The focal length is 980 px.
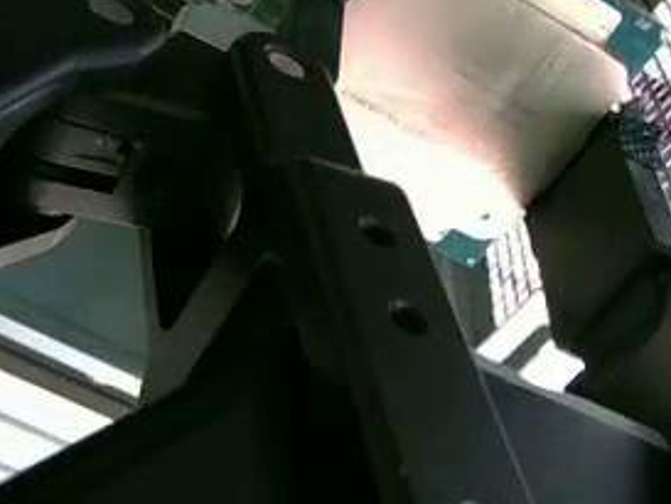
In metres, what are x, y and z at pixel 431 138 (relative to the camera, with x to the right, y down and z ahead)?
(0.014, -0.017, 0.145)

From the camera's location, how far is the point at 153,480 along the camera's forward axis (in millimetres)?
68

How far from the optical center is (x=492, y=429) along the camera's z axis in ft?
0.243

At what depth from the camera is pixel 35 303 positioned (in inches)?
11.36

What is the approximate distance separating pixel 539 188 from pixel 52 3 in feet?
0.263

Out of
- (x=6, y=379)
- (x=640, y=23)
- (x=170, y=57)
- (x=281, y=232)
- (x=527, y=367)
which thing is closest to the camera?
(x=281, y=232)

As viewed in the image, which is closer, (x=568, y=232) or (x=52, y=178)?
(x=52, y=178)

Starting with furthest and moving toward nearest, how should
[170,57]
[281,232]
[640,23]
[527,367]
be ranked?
[527,367], [640,23], [170,57], [281,232]

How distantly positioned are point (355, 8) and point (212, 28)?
0.95 inches

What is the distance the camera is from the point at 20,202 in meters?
0.102

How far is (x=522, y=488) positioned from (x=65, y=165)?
58 millimetres

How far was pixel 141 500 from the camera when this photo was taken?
0.066m

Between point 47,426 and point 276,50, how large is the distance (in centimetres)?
49.2

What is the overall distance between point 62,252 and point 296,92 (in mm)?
226

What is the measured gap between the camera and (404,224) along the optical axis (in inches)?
3.53

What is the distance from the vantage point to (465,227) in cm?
15.5

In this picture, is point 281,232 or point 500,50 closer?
point 281,232

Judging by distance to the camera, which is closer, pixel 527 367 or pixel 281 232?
pixel 281 232

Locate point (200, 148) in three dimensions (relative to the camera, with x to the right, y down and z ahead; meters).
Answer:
(-0.014, -0.011, 0.105)

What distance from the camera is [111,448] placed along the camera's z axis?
0.070 metres

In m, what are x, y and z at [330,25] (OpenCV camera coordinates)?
(-0.001, -0.029, 0.124)

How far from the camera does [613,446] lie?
0.088 meters

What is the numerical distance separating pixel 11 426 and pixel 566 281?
471 millimetres
